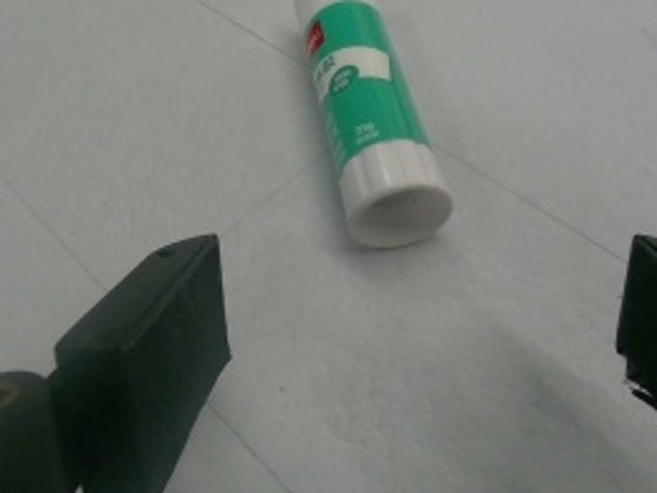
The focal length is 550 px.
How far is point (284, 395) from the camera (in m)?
0.126
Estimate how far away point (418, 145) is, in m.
0.133
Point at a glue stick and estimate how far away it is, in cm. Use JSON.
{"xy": [395, 193], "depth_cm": 12.7}
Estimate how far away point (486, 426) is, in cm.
12.1
